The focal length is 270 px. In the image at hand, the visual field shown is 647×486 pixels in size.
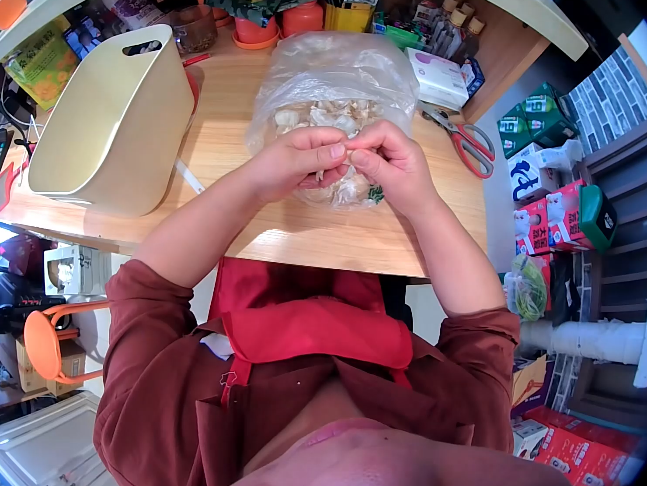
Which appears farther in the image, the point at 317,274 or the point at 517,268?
the point at 517,268

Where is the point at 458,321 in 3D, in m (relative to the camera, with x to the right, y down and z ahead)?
(0.179, 0.101, 0.311)

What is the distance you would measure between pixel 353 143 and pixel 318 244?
0.15 meters

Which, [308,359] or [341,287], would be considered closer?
[308,359]

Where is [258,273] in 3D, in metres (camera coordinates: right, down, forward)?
(-0.140, 0.066, 0.564)

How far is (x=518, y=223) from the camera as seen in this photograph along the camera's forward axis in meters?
1.18

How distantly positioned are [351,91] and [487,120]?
163.9 cm

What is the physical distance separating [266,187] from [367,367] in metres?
0.20

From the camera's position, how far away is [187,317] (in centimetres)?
28.4

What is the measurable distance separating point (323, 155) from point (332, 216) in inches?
4.88

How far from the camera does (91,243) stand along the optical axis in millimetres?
839

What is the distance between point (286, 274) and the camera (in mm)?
628

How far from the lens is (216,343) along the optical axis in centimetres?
24.3

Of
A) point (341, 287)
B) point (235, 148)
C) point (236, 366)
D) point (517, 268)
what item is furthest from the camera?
point (517, 268)

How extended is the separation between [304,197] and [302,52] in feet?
0.71

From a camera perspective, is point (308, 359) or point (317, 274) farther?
point (317, 274)

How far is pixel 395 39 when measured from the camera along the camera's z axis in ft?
1.15

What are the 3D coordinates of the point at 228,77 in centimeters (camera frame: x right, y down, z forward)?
(-15.5, -28.3, 37.3)

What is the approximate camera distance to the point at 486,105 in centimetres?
35.1

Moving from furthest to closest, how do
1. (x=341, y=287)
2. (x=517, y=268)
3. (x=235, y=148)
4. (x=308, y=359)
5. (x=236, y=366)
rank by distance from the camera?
(x=517, y=268)
(x=341, y=287)
(x=235, y=148)
(x=308, y=359)
(x=236, y=366)

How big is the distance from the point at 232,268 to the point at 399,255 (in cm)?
36.7

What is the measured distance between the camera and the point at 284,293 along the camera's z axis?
61.5 centimetres

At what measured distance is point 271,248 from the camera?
1.104 feet
